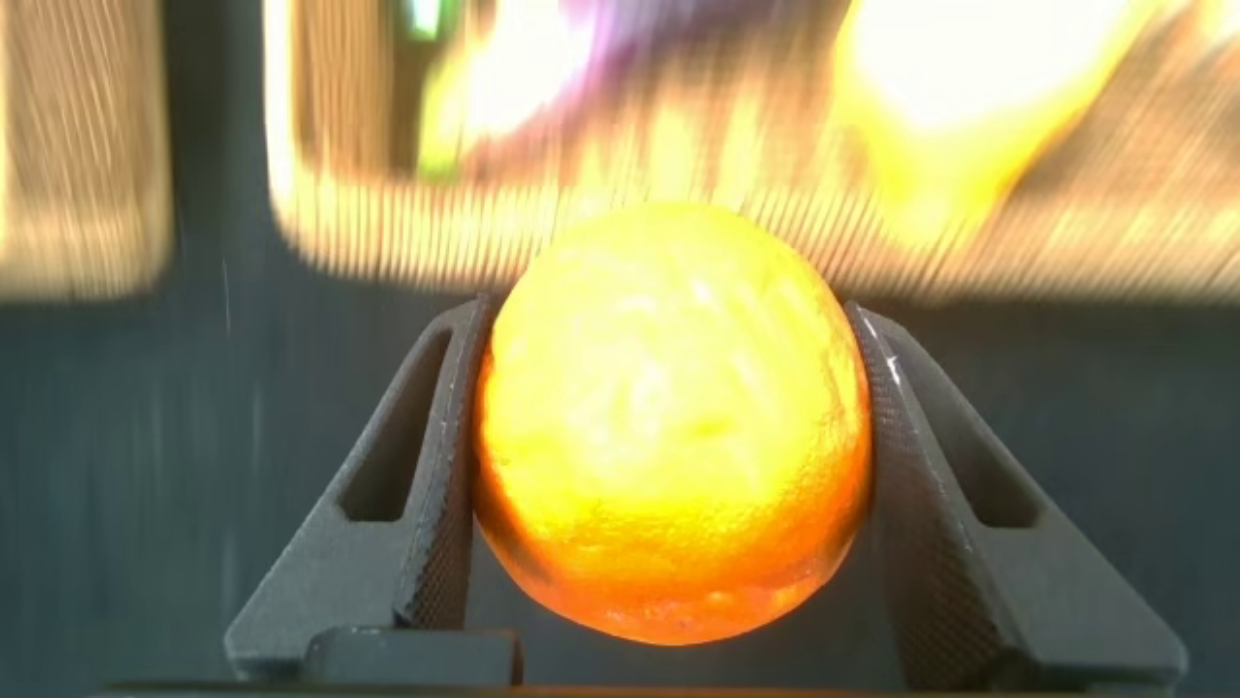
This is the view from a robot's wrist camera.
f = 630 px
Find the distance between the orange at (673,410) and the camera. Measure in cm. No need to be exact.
About 9 centimeters from the camera.
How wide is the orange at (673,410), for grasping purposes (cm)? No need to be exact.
Maybe 6 centimeters.
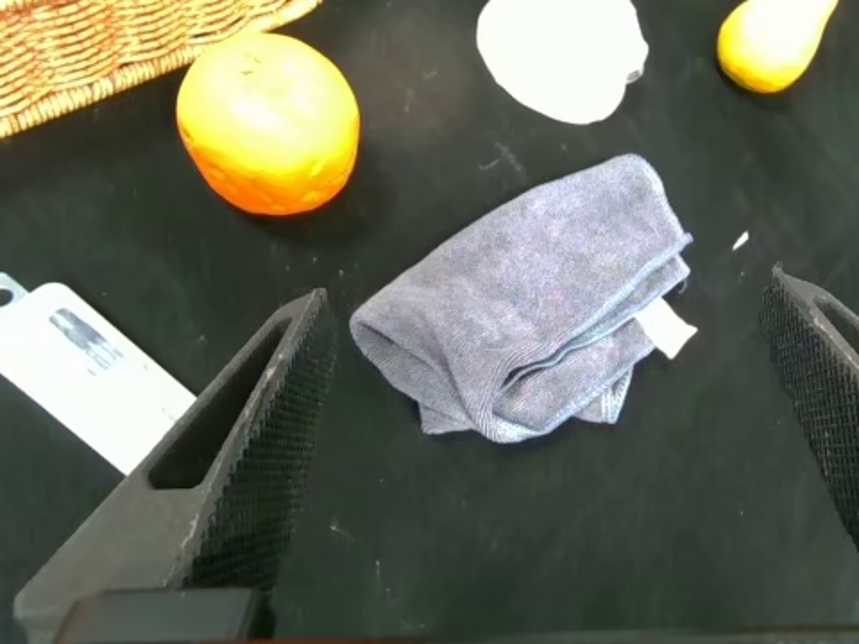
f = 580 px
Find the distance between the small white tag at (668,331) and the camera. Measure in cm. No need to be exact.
About 30 centimeters from the camera.
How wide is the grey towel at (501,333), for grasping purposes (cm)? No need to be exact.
Maybe 12 centimeters.
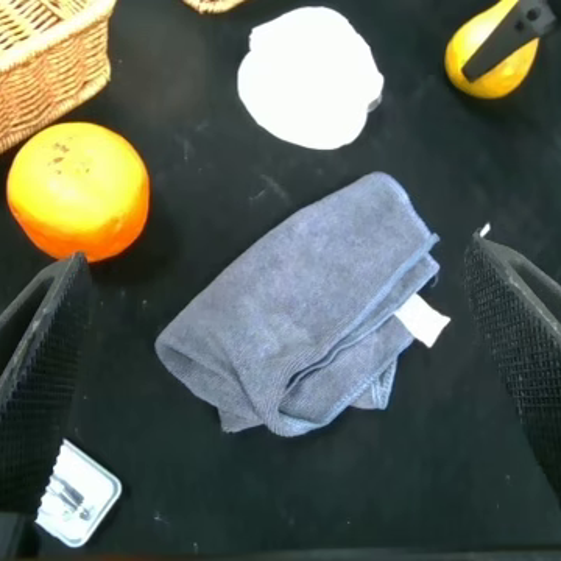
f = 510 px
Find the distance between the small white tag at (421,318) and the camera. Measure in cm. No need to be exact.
About 31 centimeters from the camera.
